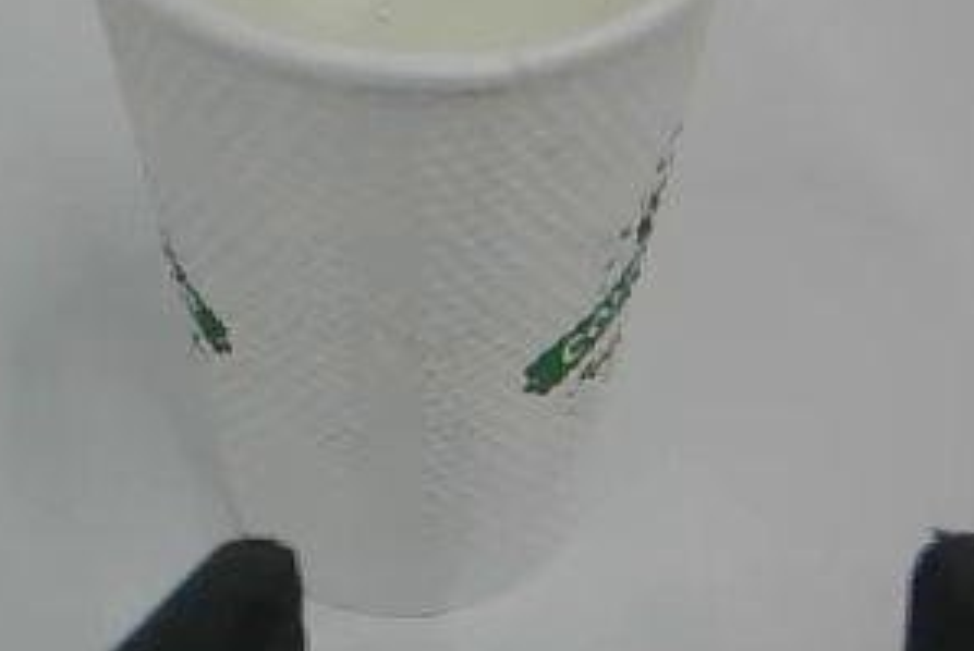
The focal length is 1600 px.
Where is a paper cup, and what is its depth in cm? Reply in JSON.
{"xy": [400, 125], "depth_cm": 16.4}
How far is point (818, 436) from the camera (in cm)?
28.2
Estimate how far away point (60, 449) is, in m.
0.266
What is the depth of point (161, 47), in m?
0.170
